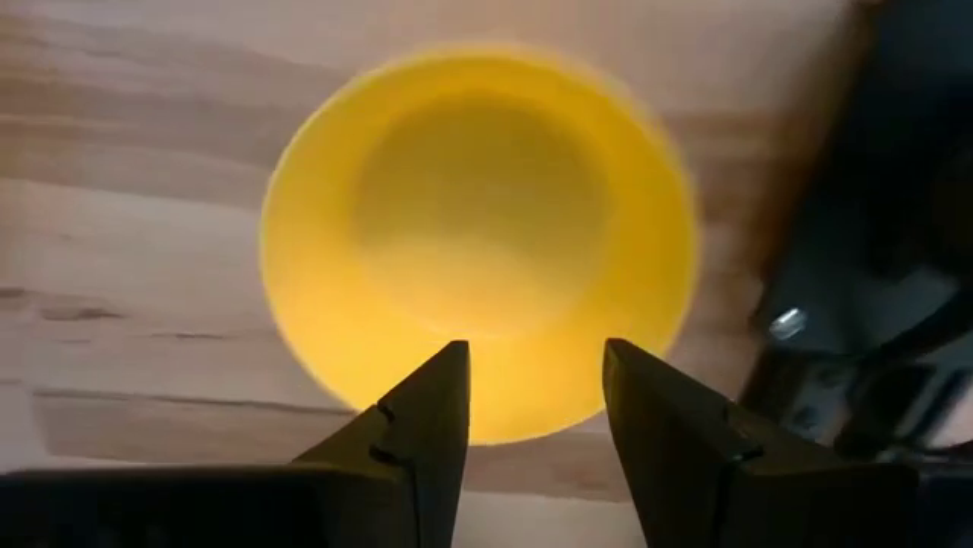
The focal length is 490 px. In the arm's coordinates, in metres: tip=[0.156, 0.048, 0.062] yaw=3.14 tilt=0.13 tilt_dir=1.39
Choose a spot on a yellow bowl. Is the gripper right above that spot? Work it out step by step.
Yellow bowl: pixel (478, 204)
Where the gripper would land: (529, 226)
Error right in the picture ≈ -0.018 m
Error up in the picture ≈ 0.009 m
Picture right, in the arm's axes = (cos(yaw), sin(yaw)) = (cos(3.14), sin(3.14)) = (-1.000, 0.002)
Picture up, in the arm's axes = (-sin(yaw), cos(yaw)) = (-0.002, -1.000)
Move = error right * picture right + error up * picture up = -0.018 * (-1.000, 0.002) + 0.009 * (-0.002, -1.000) = (0.018, -0.009) m
New position = tip + move = (0.156, 0.048) + (0.018, -0.009) = (0.174, 0.039) m
Length of the move = sqrt(0.018^2 + (-0.009)^2) = 0.02012 m
Lined up (within 0.02 m)? 0.02012 >= 0.02, so no
